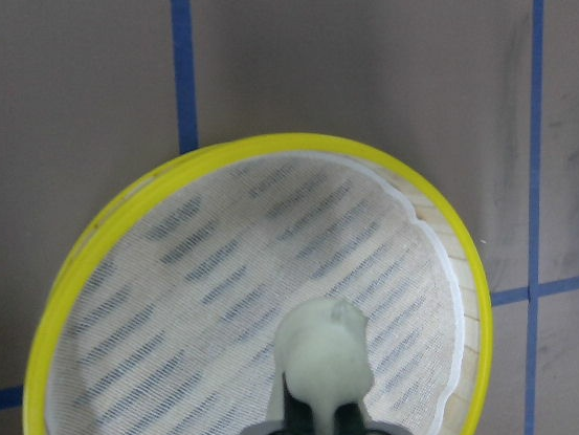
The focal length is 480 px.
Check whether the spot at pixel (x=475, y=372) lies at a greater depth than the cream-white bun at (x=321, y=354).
yes
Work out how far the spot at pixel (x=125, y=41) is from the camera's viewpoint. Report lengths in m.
0.231 meters
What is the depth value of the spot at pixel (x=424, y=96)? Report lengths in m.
0.300 meters
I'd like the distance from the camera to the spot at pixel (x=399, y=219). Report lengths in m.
0.276 meters
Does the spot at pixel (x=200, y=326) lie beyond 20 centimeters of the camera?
yes
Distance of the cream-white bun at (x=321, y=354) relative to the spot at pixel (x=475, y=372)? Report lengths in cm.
17.0 centimeters
